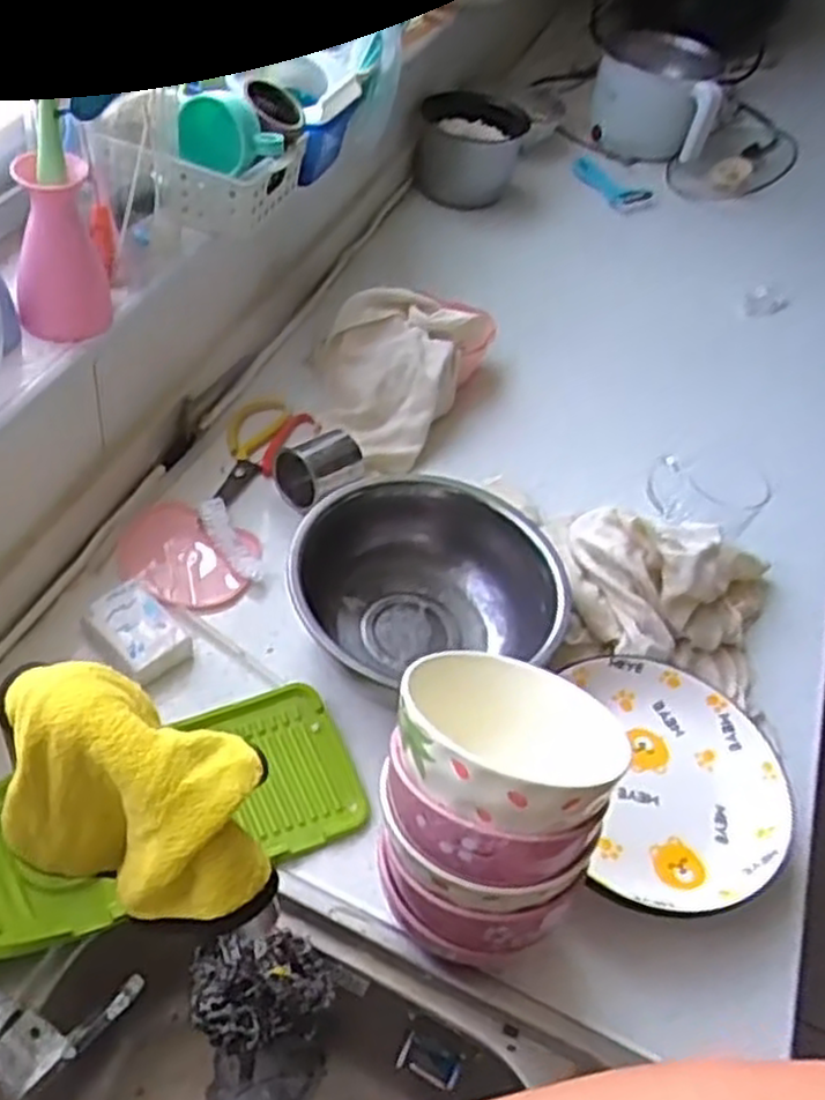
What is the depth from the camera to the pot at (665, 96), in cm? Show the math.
Edges: (590, 97), (724, 96)
Real size across the line of sight ≈ 18.6 cm
Apparent size = √((724 - 590)² + (97 - 96)²) = 134 px
Focal length ≈ 890 px
Depth = focal length · real size / apparent size = 890 · 18.6 / 134 = 123.5 cm
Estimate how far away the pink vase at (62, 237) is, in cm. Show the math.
Edges: (32, 151), (56, 343)
Real size across the line of sight ≈ 13.7 cm
Apparent size = √((56 - 32)² + (343 - 151)²) = 193 px
Depth = focal length · real size / apparent size = 890 · 13.7 / 193 = 63.2 cm
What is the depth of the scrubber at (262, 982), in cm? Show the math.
Edges: (189, 990), (335, 989)
Real size across the line of sight ≈ 8.9 cm
Apparent size = √((335 - 189)² + (990 - 989)²) = 146 px
Depth = focal length · real size / apparent size = 890 · 8.9 / 146 = 54.3 cm
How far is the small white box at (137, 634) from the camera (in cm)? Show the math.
Edges: (103, 594), (172, 671)
Real size across the line of sight ≈ 7.8 cm
Apparent size = √((172 - 103)² + (671 - 594)²) = 103 px
Depth = focal length · real size / apparent size = 890 · 7.8 / 103 = 67.4 cm
